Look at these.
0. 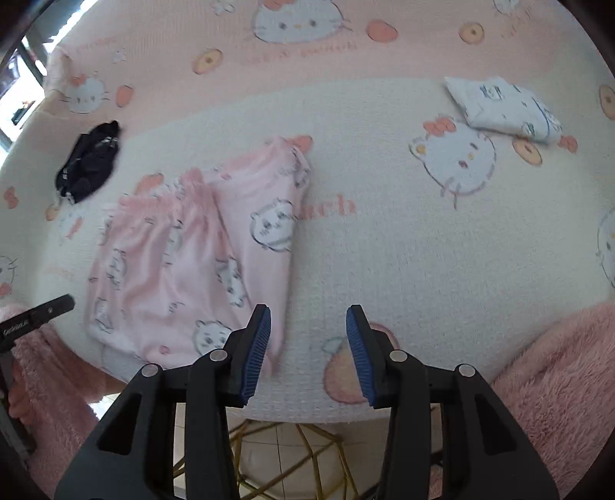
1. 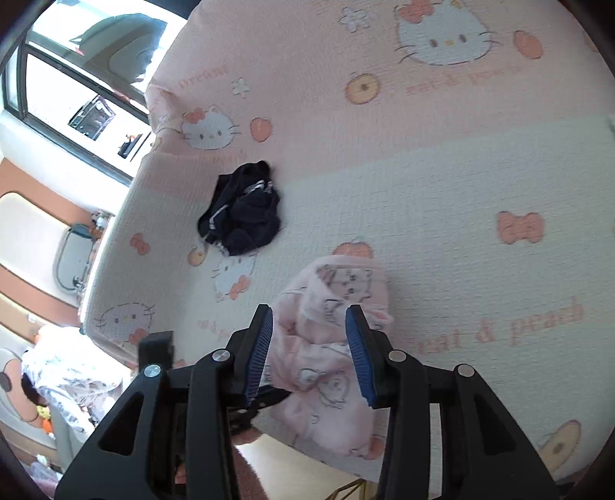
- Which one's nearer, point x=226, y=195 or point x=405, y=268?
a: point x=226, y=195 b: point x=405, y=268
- b: point x=405, y=268
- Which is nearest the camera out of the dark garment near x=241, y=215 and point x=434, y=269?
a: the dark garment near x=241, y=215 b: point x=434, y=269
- b: point x=434, y=269
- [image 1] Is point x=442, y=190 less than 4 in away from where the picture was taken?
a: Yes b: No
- b: No
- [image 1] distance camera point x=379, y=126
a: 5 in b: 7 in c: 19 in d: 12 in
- d: 12 in
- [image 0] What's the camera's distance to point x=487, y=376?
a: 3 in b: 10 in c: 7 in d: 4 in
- c: 7 in
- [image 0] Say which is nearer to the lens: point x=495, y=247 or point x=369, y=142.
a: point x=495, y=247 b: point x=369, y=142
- a: point x=495, y=247
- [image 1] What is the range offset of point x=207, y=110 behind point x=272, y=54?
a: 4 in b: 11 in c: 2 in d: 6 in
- d: 6 in
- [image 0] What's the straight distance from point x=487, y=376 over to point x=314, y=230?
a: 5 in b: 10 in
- b: 10 in
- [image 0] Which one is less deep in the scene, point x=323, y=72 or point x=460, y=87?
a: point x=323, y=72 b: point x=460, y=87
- b: point x=460, y=87
